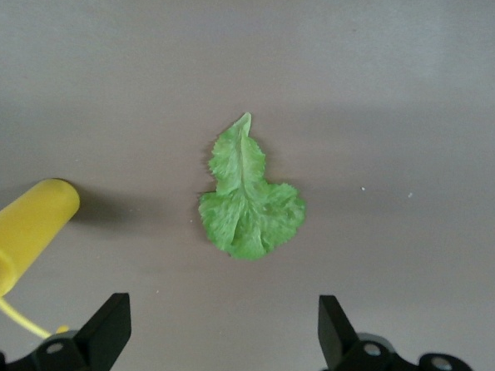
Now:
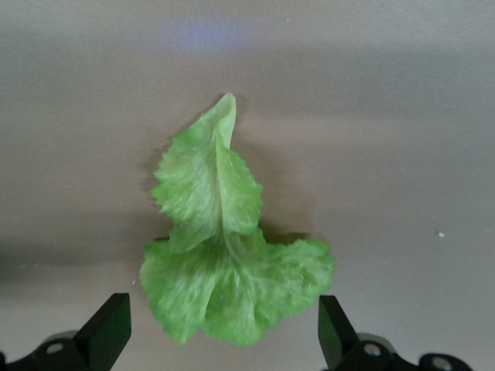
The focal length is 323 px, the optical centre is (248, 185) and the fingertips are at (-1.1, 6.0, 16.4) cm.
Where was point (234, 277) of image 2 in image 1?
[249, 214]
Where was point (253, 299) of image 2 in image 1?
[260, 228]
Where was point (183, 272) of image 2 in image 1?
[223, 207]
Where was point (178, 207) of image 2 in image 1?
[221, 171]
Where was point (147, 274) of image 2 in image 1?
[203, 209]
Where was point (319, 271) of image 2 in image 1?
[297, 210]
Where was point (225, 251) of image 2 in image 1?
[245, 196]
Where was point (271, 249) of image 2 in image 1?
[270, 187]
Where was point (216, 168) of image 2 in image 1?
[241, 150]
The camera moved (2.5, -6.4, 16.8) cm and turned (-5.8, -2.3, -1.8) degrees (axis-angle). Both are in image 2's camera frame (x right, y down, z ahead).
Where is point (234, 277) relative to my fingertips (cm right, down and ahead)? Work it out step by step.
In image 1: (249, 214)
Lens distortion: small
Without the rotation = (249, 214) rotated by (5.8, 2.3, 1.8) degrees = (262, 181)
Shift in y = 181 − 277 = -96 px
Pixels from centre = 181 − 185 = -4 px
Depth = (focal length × move down − pixels from centre × move ahead) ÷ shift = (323 × (-6.4) − (-4) × 16.8) ÷ (-96) = (-2067.2 − (-67.2)) ÷ (-96) = -2000 ÷ (-96) = 20.8 cm
Right of the camera = (x − centre x) × depth ÷ focal length = (234 − 248) × 20.8 ÷ 323 = -0.9 cm
Down from the camera = (y − centre y) × depth ÷ focal length = (277 − 185) × 20.8 ÷ 323 = 5.9 cm
From the fingertips = (right, down, depth) − fingertips = (-0.9, 5.9, 20.8) − (-1.1, 6.0, 16.4) = (0.2, -0.1, 4.4) cm
Between the fingers? no
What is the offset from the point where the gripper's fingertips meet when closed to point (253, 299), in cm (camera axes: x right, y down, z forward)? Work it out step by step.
In image 1: (260, 228)
Lens distortion: small
Without the rotation = (260, 228) rotated by (5.8, 2.3, 1.8) degrees = (272, 196)
Shift in y = 196 − 299 = -103 px
Pixels from centre = 196 − 185 = 11 px
Depth = (focal length × move down − pixels from centre × move ahead) ÷ shift = (323 × (-6.4) − 11 × 16.8) ÷ (-103) = (-2067.2 − 184.8) ÷ (-103) = -2252 ÷ (-103) = 21.9 cm
Right of the camera = (x − centre x) × depth ÷ focal length = (253 − 248) × 21.9 ÷ 323 = 0.3 cm
Down from the camera = (y − centre y) × depth ÷ focal length = (299 − 185) × 21.9 ÷ 323 = 7.7 cm
From the fingertips = (right, down, depth) − fingertips = (0.3, 7.7, 21.9) − (-1.1, 6.0, 16.4) = (1.4, 1.7, 5.5) cm
Between the fingers? no
